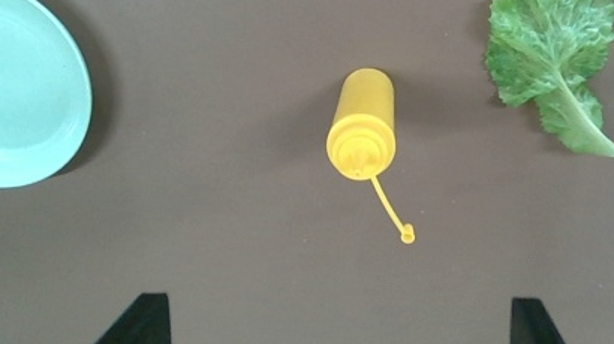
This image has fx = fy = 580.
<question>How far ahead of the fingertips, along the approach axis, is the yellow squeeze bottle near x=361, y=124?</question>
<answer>230 millimetres</answer>
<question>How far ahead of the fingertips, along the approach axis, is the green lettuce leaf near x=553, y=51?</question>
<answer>338 millimetres</answer>
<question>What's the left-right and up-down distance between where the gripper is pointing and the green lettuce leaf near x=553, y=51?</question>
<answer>158 millimetres right, 62 millimetres up</answer>
